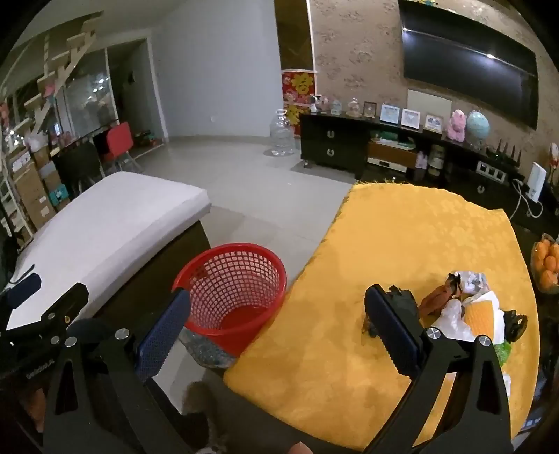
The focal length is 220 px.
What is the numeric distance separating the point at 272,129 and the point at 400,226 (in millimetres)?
1681

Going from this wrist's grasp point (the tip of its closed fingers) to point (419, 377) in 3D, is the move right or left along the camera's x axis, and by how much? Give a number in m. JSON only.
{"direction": "right", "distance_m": 0.042}

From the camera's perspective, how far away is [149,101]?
2.837 m

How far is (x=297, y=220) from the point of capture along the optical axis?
1.143 meters

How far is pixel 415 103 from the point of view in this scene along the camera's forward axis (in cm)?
119.0

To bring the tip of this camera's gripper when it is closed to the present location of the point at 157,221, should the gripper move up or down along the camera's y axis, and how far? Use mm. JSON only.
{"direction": "up", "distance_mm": 60}

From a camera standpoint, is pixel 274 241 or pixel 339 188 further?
pixel 339 188

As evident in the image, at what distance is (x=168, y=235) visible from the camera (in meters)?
0.540

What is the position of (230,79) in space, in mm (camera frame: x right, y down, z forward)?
(-536, -1688, 1953)

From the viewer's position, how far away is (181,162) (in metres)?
2.161

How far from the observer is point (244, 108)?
6.982 ft

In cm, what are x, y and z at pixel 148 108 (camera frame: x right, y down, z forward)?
(-237.1, -222.7, 295.8)

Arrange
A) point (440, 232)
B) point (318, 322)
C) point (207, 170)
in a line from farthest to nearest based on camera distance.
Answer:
1. point (207, 170)
2. point (440, 232)
3. point (318, 322)

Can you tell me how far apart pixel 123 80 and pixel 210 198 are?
432.3cm

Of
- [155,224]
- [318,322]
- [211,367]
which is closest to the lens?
[318,322]

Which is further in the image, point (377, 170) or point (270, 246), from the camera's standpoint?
point (377, 170)

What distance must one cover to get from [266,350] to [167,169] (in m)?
2.302

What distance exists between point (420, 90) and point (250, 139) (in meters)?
1.867

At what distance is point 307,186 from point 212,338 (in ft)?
4.126

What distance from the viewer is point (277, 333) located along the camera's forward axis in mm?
285

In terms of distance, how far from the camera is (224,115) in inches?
91.74

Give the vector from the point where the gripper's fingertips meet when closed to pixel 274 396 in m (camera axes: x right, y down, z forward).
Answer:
(-0.006, 0.172, 0.082)

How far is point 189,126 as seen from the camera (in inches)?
108.76

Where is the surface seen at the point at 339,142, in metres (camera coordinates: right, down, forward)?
(0.426, -0.605, 1.366)

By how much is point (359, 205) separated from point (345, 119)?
1017 millimetres

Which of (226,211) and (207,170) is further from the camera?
(207,170)

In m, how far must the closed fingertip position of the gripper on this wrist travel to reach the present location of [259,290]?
0.356
